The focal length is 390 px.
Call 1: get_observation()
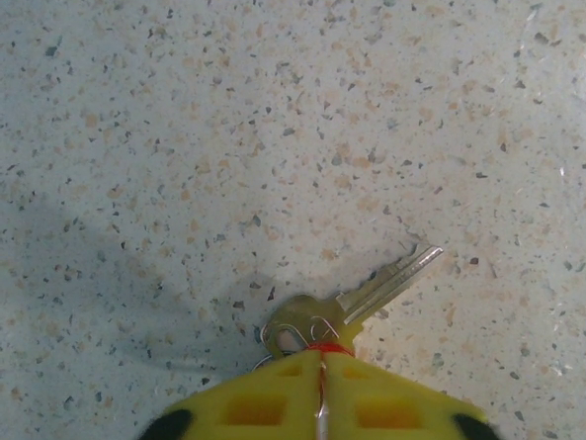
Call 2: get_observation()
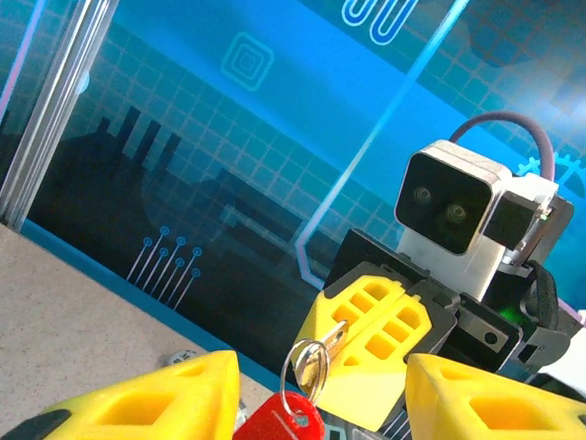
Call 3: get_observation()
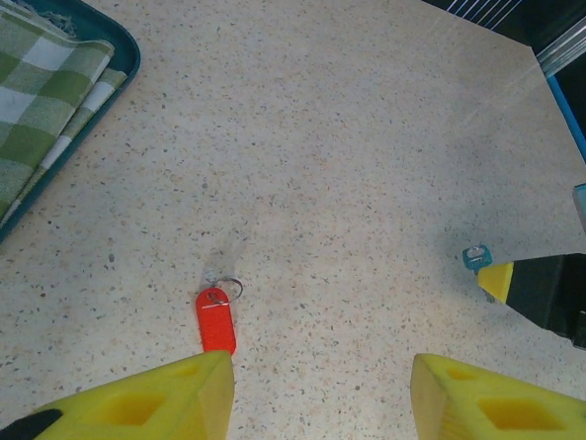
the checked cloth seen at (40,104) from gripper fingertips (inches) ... 10
